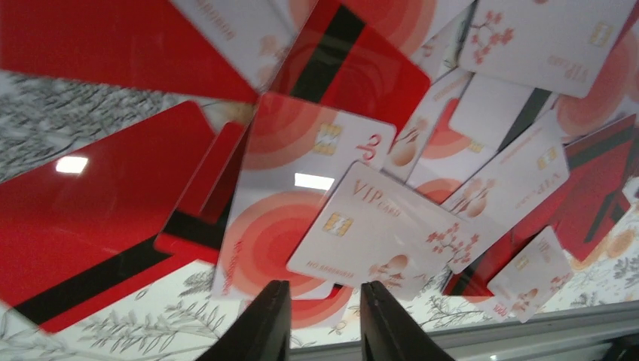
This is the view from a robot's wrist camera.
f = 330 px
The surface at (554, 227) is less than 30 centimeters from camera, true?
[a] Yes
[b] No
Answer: [a] Yes
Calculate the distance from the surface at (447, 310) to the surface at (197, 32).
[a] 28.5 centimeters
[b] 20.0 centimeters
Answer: [b] 20.0 centimeters
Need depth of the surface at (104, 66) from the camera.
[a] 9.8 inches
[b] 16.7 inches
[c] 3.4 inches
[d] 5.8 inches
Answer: [c] 3.4 inches
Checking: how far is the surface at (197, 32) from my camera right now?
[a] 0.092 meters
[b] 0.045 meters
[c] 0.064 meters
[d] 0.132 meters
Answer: [a] 0.092 meters
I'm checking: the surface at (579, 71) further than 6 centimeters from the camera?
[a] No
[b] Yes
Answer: [b] Yes
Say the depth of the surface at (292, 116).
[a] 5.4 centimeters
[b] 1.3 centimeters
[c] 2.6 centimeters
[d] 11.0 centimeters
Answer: [d] 11.0 centimeters
